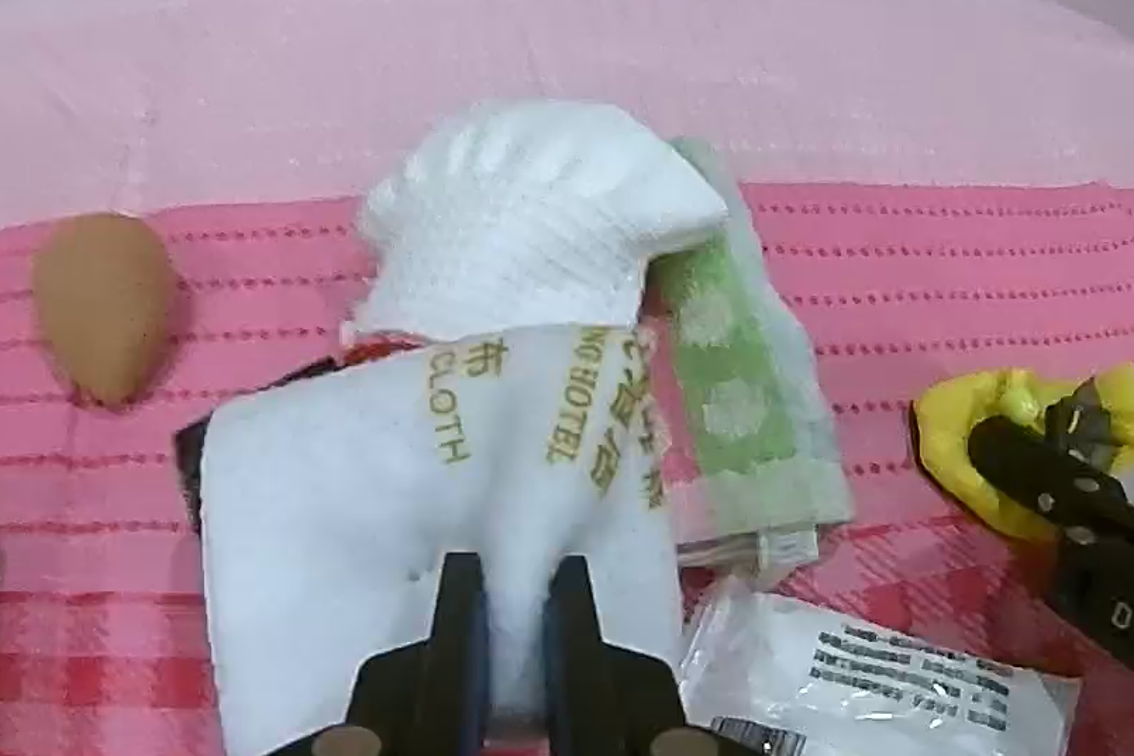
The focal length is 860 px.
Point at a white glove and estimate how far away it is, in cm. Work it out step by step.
Pixel: (541, 221)
Endpoints: (361, 231), (722, 201)
Size in the image = sqrt((722 - 361)**2 + (231 - 201)**2) = 362 px
True size ~ 9.0 cm
Distance = focal length * true size / size in the image = 860 * 9.0 / 362 = 21.4 cm
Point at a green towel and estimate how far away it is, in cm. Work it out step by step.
Pixel: (738, 390)
Endpoints: (671, 366), (812, 349)
Size in the image = sqrt((812 - 671)**2 + (366 - 349)**2) = 142 px
True size ~ 3.4 cm
Distance = focal length * true size / size in the image = 860 * 3.4 / 142 = 20.6 cm
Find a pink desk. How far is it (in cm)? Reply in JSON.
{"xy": [950, 109], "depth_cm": 33.2}
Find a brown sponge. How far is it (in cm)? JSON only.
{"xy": [100, 327], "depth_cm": 21.3}
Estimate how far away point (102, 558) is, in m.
0.200
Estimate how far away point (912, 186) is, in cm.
29.9
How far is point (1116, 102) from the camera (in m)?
0.356
